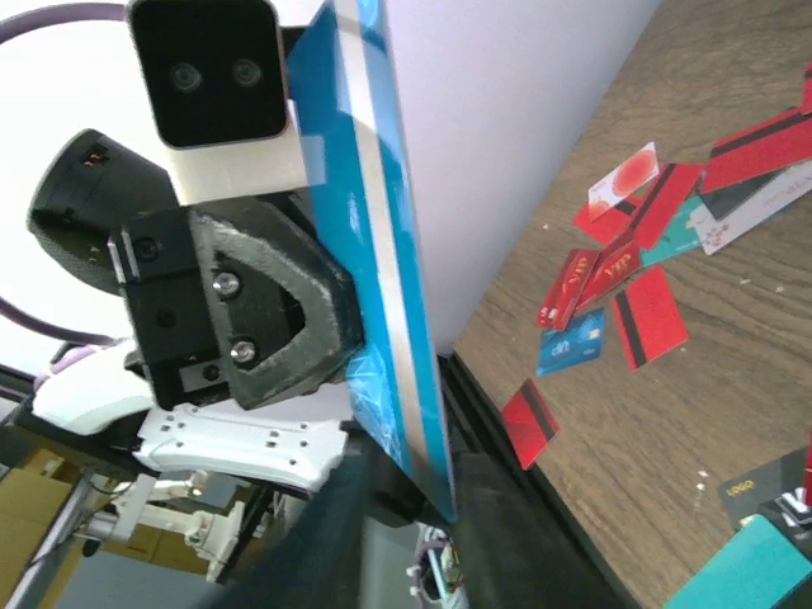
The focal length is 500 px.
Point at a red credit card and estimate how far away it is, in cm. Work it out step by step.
Location: (647, 314)
Endpoints: (619, 328), (676, 306)
Apparent size = sqrt((676 - 619)^2 + (328 - 306)^2) = 61 px
Actual size ≈ 5.1 cm
Depth = focal length * actual size / apparent size = 500 * 5.1 / 61 = 41.8 cm
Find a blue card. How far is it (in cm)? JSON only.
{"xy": [576, 345], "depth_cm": 47.3}
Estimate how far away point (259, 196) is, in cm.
16.3
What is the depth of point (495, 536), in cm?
6.7
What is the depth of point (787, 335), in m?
0.301
